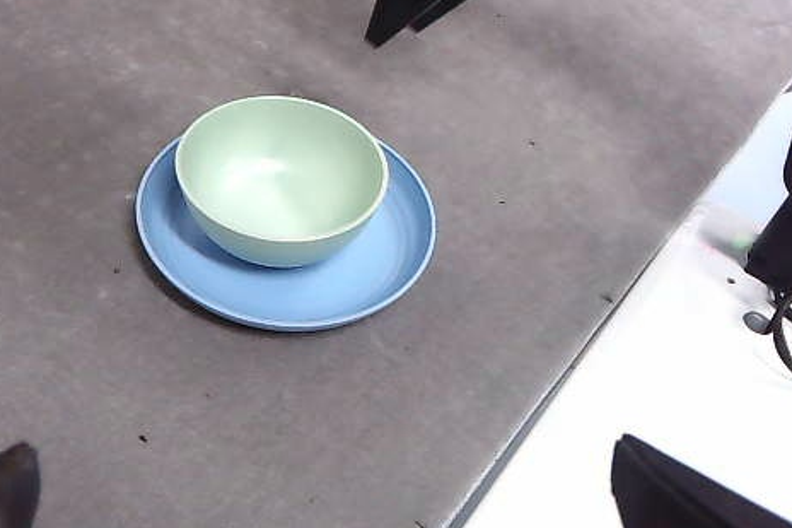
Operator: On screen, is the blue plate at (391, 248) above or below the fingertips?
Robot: Above
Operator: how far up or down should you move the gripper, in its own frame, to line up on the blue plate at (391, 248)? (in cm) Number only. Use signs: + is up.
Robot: -9.8
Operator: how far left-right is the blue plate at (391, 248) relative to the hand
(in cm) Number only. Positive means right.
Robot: 4.2
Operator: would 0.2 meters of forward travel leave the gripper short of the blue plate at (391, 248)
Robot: Yes
